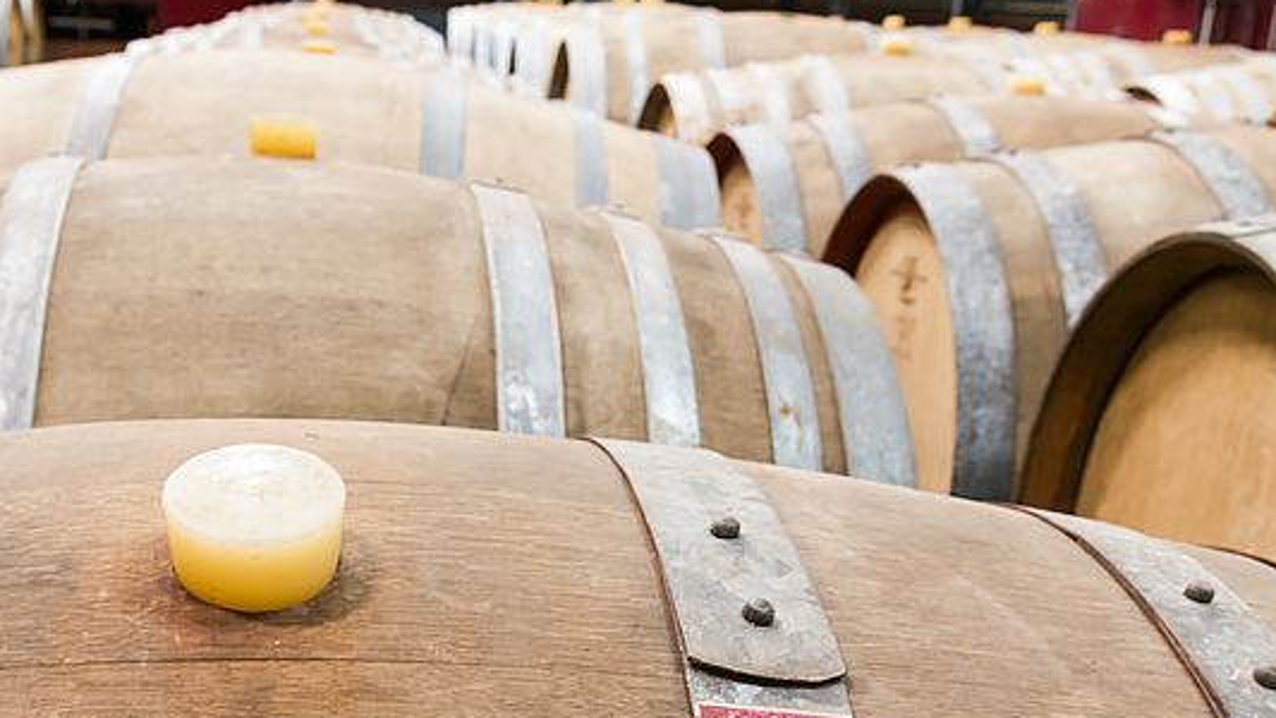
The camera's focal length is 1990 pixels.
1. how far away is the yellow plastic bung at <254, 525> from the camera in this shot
78.7 cm.
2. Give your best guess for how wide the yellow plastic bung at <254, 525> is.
6.6 cm.
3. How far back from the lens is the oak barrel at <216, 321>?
138.4 cm.
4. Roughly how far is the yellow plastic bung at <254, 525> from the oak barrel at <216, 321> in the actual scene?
62.4 cm.
